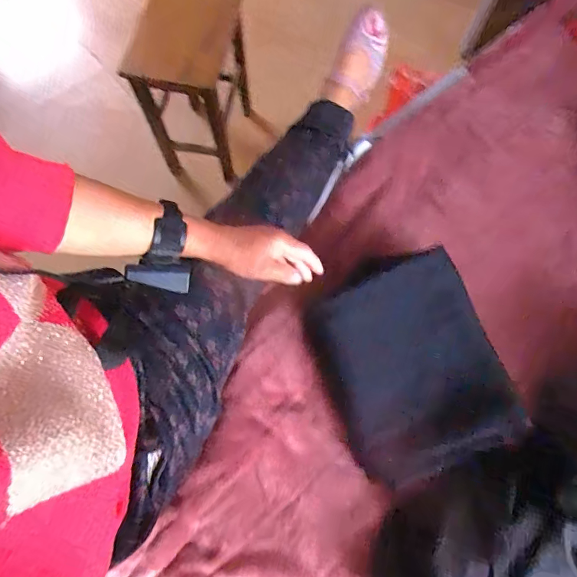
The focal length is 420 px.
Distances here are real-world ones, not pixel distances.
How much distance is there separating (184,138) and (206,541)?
1.301 metres

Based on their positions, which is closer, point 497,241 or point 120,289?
point 120,289

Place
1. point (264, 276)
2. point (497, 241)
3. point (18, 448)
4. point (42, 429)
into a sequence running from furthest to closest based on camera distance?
point (497, 241) → point (264, 276) → point (42, 429) → point (18, 448)

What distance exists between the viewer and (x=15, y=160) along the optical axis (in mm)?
357

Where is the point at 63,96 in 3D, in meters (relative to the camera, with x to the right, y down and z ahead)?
(-0.972, -0.829, 1.801)

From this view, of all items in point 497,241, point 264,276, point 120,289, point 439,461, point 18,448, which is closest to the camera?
point 18,448

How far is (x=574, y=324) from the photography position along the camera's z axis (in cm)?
64.8

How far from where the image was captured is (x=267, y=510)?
0.568 m

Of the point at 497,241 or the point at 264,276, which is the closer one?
the point at 264,276

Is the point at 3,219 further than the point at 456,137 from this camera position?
No

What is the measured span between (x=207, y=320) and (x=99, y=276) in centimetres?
13.4

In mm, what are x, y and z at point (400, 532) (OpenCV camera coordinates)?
(146, 317, 542)

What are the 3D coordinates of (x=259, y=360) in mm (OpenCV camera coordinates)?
(-42, 104, 604)

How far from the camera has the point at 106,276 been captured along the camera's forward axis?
44.7cm

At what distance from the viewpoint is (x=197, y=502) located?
0.546 meters

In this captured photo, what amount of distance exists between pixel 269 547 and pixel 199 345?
290 mm

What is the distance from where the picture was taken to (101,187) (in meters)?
0.422

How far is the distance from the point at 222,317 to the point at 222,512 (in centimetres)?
26.7

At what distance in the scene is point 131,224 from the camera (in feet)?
1.463

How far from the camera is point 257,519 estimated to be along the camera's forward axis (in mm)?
564

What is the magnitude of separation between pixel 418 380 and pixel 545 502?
0.208 meters

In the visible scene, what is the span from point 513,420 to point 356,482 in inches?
8.87

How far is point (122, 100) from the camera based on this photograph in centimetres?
173.7
